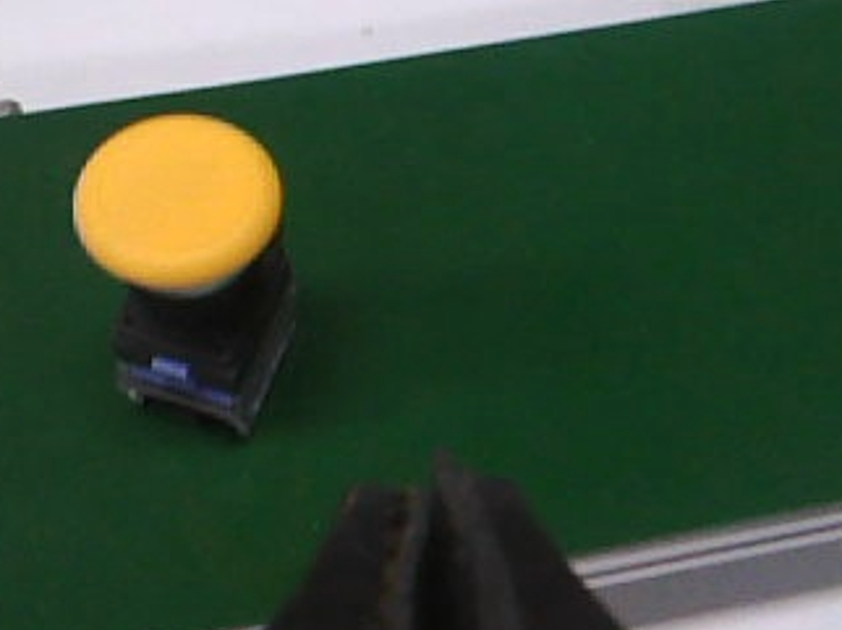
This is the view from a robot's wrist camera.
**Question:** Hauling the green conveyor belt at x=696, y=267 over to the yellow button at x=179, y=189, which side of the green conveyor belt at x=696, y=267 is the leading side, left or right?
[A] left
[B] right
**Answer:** A

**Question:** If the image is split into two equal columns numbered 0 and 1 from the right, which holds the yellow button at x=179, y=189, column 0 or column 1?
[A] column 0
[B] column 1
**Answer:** B

